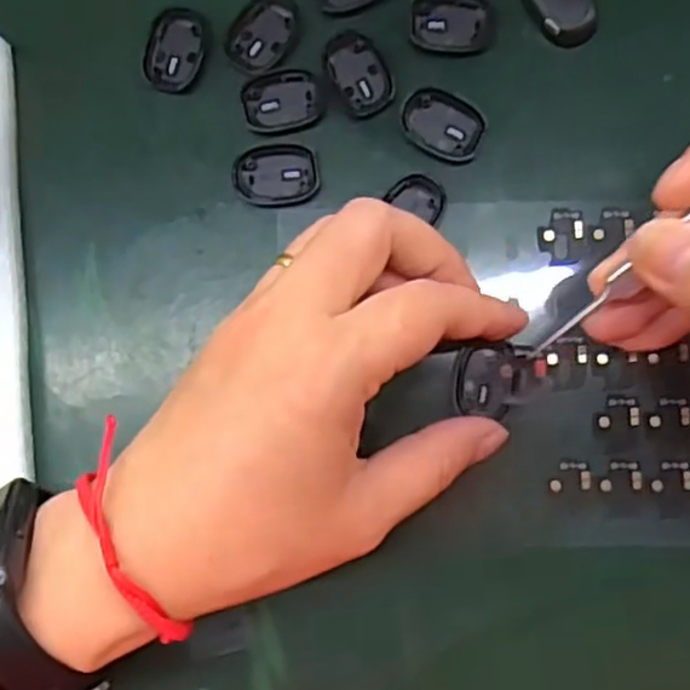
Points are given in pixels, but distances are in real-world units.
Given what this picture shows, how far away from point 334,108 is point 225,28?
1.81 inches

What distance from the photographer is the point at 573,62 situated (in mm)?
267

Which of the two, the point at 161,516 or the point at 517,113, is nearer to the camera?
the point at 161,516

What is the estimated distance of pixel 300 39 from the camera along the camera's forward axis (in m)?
0.270

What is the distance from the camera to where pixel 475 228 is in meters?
0.267

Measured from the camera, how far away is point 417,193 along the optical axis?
266 mm

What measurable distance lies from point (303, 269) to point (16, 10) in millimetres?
150

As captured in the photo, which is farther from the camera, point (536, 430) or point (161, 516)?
point (536, 430)

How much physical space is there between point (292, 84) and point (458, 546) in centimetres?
16.2

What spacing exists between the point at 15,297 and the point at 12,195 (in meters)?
0.035

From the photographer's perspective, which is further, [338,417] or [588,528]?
[588,528]

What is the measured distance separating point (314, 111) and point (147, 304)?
0.279ft

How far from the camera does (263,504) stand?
20.1 centimetres

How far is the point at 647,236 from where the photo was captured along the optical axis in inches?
8.22

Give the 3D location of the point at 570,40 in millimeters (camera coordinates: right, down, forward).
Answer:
(74, -99, 265)

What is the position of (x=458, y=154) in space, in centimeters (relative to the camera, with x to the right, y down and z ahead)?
(3.7, -6.3, 26.6)

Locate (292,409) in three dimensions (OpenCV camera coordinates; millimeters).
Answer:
(-13, 16, 198)

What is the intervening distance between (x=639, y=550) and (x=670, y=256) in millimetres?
101

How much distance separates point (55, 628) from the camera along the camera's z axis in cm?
20.2

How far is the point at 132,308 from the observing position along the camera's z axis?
0.270 m

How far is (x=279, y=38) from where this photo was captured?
0.893 ft
